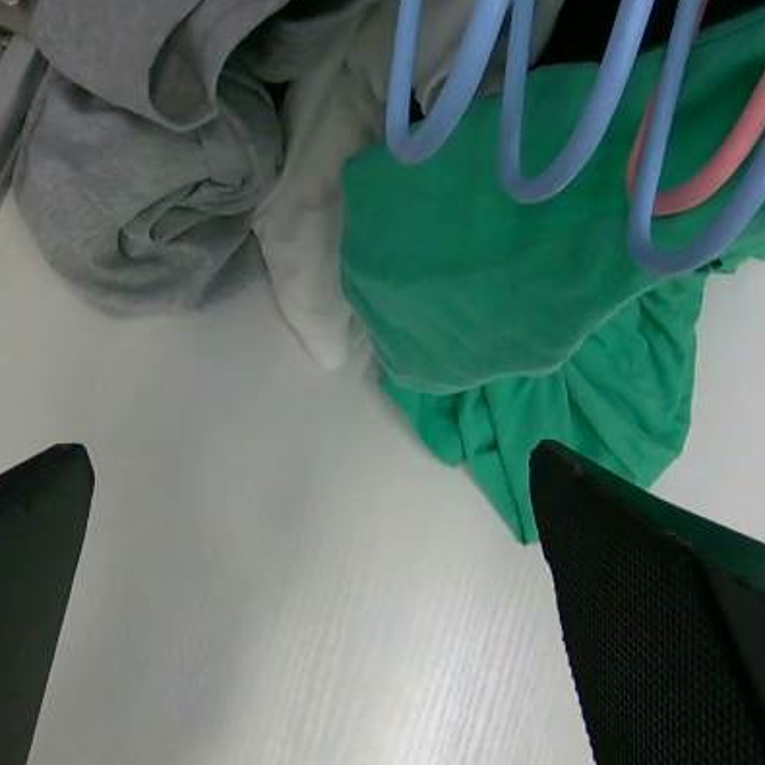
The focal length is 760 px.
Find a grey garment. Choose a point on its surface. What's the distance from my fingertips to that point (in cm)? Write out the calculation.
Where the fingertips would meet: at (303, 461), depth ≈ 14.9 cm
Grey garment: at (136, 208), depth ≈ 33.6 cm
Forward = object depth − fingertip depth = 33.6 − 14.9 = 18.7 cm
Right of the fingertips ≈ -7.3 cm
Down from the fingertips ≈ -8.8 cm
Straight-line distance = √(forward² + right² + down²) = √(18.7² + (-7.3)² + (-8.8)²) = 21.9 cm
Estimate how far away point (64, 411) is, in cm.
36.3
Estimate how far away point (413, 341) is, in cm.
25.4
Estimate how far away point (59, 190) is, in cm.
33.5
